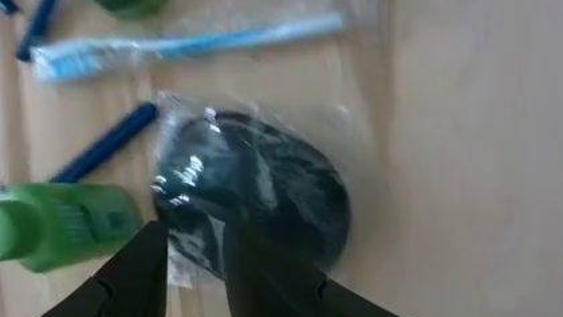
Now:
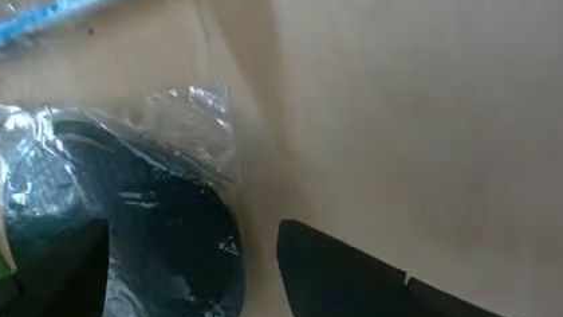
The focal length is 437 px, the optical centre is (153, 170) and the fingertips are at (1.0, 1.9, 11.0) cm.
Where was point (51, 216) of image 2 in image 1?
[206, 177]
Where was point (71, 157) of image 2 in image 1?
[229, 138]
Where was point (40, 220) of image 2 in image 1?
[195, 179]
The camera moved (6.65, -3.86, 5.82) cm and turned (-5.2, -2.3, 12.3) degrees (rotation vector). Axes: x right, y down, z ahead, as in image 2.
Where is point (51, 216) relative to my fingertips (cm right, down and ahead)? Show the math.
Match in image 1: (206, 177)
Lens distortion: small
With the camera's turn undone = (206, 177) rotated by (5.2, 2.3, -12.3) degrees = (220, 124)
Shift in x = 220 - 51 = 169 px
Pixels from centre = 220 - 153 = 67 px
Depth = (focal length · move right - pixels from centre · move ahead) / shift = (437 · 6.65 - 67 · 5.82) / 169 = (2906.05 - 389.94) / 169 = 2516.11 / 169 = 14.9 cm
Right of the camera = (x - centre x) · depth / focal length = (51 - 153) · 14.9 / 437 = -3.5 cm
Down from the camera = (y - centre y) · depth / focal length = (216 - 170) · 14.9 / 437 = 1.6 cm
Offset = (right, down, depth) - fingertips = (-3.5, 1.6, 14.9) - (1.0, 1.9, 11.0) = (-4.5, -0.3, 3.9) cm
Between the fingers? no
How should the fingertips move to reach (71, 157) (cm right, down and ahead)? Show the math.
Match in image 1: (229, 138)
Lens distortion: small
With the camera's turn undone = (229, 138) rotated by (5.2, 2.3, -12.3) degrees = (235, 80)
Shift in x = 235 - 71 = 164 px
Pixels from centre = 235 - 153 = 82 px
Depth = (focal length · move right - pixels from centre · move ahead) / shift = (437 · 6.65 - 82 · 5.82) / 164 = (2906.05 - 477.24) / 164 = 2428.81 / 164 = 14.8 cm
Right of the camera = (x - centre x) · depth / focal length = (71 - 153) · 14.8 / 437 = -2.8 cm
Down from the camera = (y - centre y) · depth / focal length = (157 - 170) · 14.8 / 437 = -0.4 cm
Offset = (right, down, depth) - fingertips = (-2.8, -0.4, 14.8) - (1.0, 1.9, 11.0) = (-3.8, -2.3, 3.8) cm
Between the fingers? no
